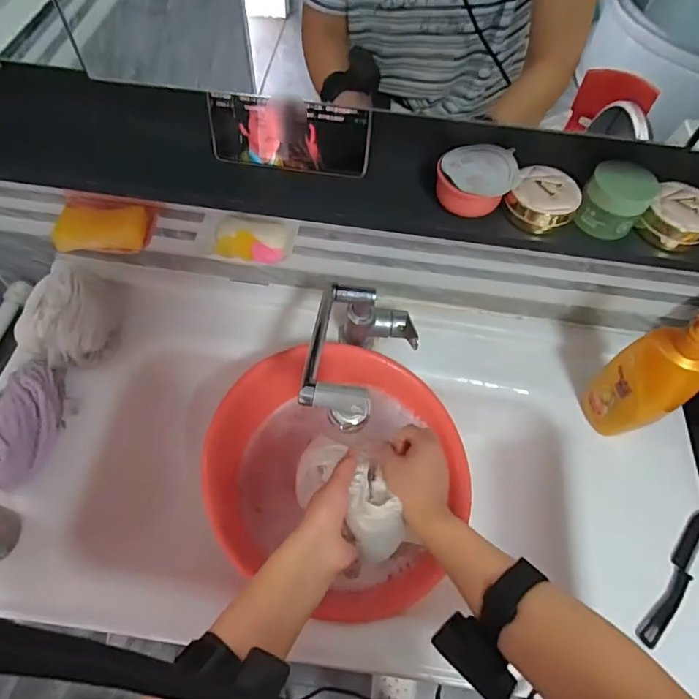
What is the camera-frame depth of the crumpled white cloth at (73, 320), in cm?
70.8
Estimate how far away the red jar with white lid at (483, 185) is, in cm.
49.6
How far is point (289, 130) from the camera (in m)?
0.495
